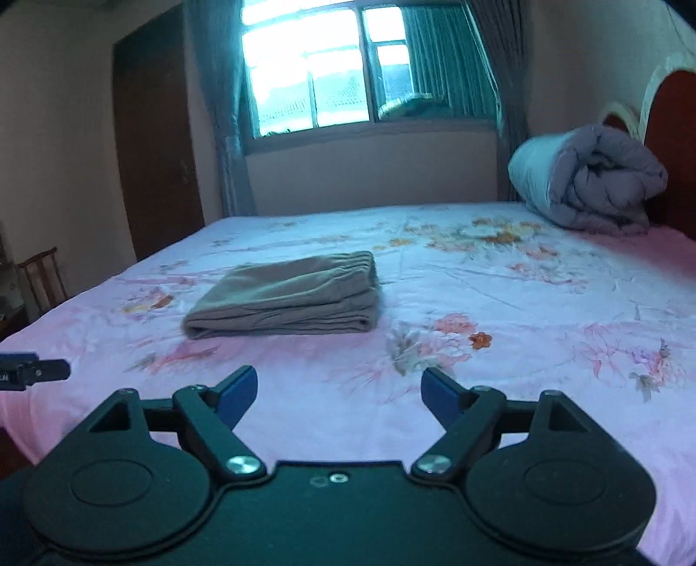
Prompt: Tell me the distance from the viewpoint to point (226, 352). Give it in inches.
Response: 16.3 inches, roughly.

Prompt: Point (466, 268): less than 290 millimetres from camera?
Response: no

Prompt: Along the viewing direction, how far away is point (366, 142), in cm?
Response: That's 172.1 centimetres.

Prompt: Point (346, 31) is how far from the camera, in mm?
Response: Approximately 1547 millimetres.

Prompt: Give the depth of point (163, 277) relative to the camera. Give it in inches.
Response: I'd say 32.2 inches.

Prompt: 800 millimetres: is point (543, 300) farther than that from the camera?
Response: no

